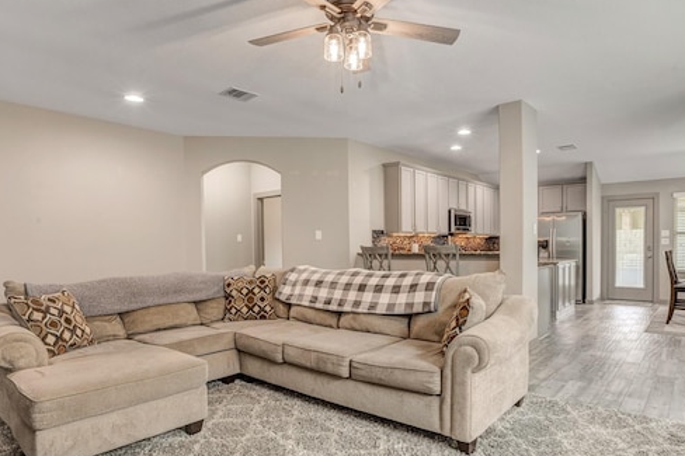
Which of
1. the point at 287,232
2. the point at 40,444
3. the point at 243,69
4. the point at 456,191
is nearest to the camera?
the point at 40,444

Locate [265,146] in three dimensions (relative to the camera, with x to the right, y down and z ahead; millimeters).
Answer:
(-982, -1065, 5827)

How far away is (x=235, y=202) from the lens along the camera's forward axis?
7.79 meters

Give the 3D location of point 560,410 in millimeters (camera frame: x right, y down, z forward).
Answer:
(1439, 1201, 2733)

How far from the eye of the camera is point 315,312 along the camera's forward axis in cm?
370

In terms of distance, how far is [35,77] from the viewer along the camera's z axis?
3.81 m

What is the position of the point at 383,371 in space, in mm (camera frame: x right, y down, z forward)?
(246, 830, 2496)

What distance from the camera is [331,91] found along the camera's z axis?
407 cm

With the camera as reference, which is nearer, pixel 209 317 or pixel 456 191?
pixel 209 317

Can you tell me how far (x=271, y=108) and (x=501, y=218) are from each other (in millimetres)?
2625

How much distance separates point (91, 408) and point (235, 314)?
5.53 ft

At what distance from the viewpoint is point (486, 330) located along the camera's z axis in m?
2.38

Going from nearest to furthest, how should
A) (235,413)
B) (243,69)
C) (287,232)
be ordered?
(235,413), (243,69), (287,232)

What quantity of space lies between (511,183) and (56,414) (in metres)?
3.86

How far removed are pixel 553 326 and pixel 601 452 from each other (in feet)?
11.8

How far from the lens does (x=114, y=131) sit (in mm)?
5172

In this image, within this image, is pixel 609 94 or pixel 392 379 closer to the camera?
pixel 392 379

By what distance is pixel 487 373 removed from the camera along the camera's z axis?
2.37m

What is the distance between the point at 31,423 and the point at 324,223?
397cm

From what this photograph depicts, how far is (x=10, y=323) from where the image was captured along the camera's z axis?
2822mm

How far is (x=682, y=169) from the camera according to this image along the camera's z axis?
7041 mm

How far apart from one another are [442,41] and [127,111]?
3.70 metres

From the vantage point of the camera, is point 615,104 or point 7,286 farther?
point 615,104
